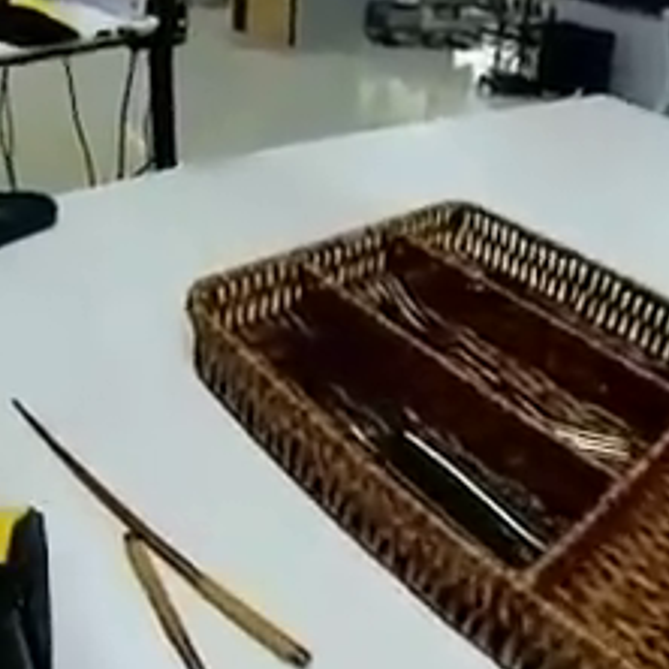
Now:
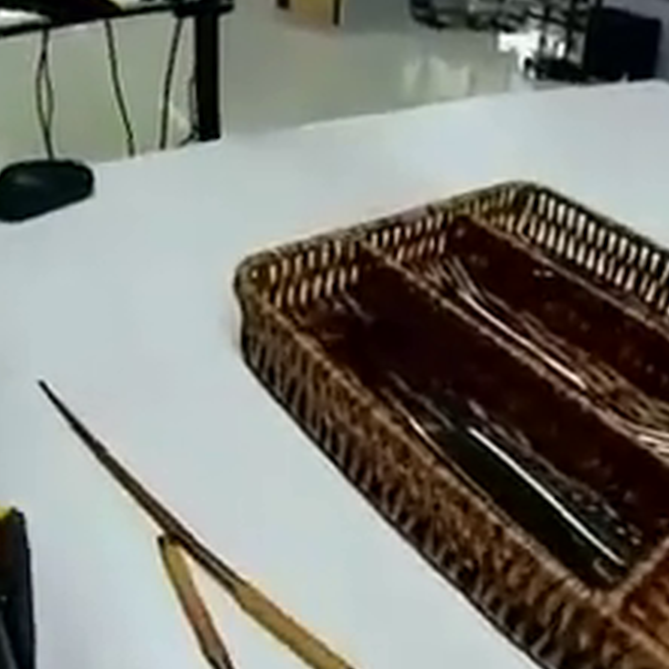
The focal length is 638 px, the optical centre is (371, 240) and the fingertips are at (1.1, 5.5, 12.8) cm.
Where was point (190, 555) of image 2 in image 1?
[152, 550]
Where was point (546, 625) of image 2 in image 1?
[473, 603]
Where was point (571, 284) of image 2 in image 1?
[500, 297]
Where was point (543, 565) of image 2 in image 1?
[466, 548]
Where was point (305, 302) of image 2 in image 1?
[253, 320]
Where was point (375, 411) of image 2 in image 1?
[313, 415]
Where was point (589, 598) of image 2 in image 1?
[505, 576]
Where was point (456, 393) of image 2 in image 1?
[393, 400]
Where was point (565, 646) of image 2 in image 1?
[490, 622]
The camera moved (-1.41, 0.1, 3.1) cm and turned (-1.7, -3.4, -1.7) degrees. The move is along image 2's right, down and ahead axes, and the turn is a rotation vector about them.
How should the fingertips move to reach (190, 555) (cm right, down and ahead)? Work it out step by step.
Match in image 1: (152, 550)
Lens distortion: too large to triangulate
Depth by eye ≈ 23.3 cm
Right of the camera ≈ -7.5 cm
Down from the camera ≈ 13.1 cm
Offset = (right, down, depth) − fingertips = (-7.5, 13.1, 23.3) − (1.1, 5.5, 12.8) = (-8.6, 7.6, 10.5) cm
Would closing now pinch that exact spot? no
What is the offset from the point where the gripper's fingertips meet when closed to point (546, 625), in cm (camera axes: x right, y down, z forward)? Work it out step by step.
Match in image 1: (473, 603)
Lens distortion: too large to triangulate
Depth by eye ≈ 19.4 cm
Right of the camera ≈ 6.4 cm
Down from the camera ≈ 13.9 cm
Offset = (right, down, depth) − fingertips = (6.4, 13.9, 19.4) − (1.1, 5.5, 12.8) = (5.3, 8.4, 6.6) cm
Would closing now pinch that exact spot? no
